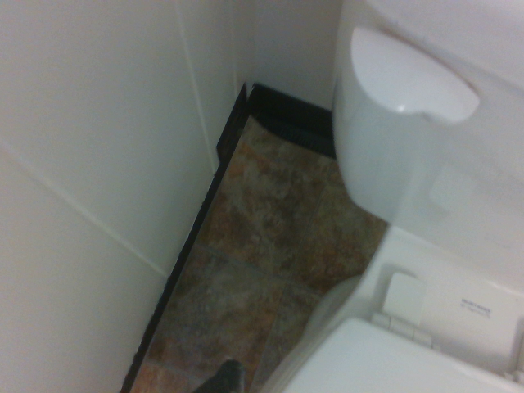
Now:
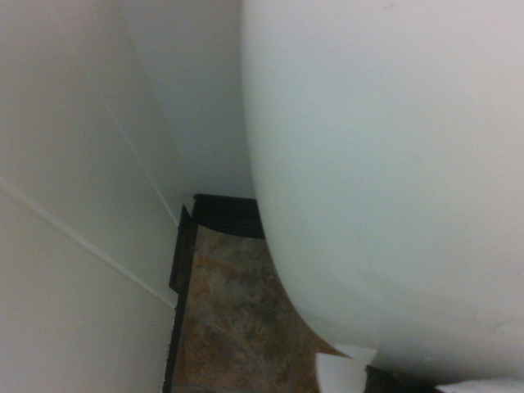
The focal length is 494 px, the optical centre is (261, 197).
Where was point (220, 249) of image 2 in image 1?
[262, 147]
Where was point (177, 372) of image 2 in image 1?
[200, 234]
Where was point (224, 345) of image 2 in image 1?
[244, 224]
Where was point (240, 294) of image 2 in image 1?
[268, 188]
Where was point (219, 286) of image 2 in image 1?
[252, 177]
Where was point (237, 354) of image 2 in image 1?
[253, 235]
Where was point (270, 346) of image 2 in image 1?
[282, 236]
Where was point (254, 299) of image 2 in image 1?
[279, 195]
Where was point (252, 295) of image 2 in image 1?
[278, 192]
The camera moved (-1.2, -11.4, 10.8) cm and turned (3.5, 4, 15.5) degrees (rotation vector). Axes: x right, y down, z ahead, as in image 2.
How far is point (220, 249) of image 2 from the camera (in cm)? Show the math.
Same point in image 1: (262, 147)
Lens distortion: small
Corrected for the turn = (262, 147) rotated by (-3.5, -4, -15.5) degrees = (219, 183)
Disparity in y = 183 - 249 = -66 px
Pixels from centre = 183 - 197 = -14 px
Depth = (focal length * move down - pixels from centre * move ahead) / disparity = (494 * (-11.4) - (-14) * 10.8) / (-66) = (-5631.6 - (-151.2)) / (-66) = -5480.4 / (-66) = 83.0 cm
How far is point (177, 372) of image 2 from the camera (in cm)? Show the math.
Same point in image 1: (200, 234)
Lens distortion: small
Corrected for the turn = (200, 234) rotated by (-3.5, -4, -15.5) degrees = (181, 285)
Disparity in y = 285 - 372 = -87 px
Pixels from centre = 285 - 197 = 88 px
Depth = (focal length * move down - pixels from centre * move ahead) / disparity = (494 * (-11.4) - 88 * 10.8) / (-87) = (-5631.6 - 950.4) / (-87) = -6582 / (-87) = 75.7 cm
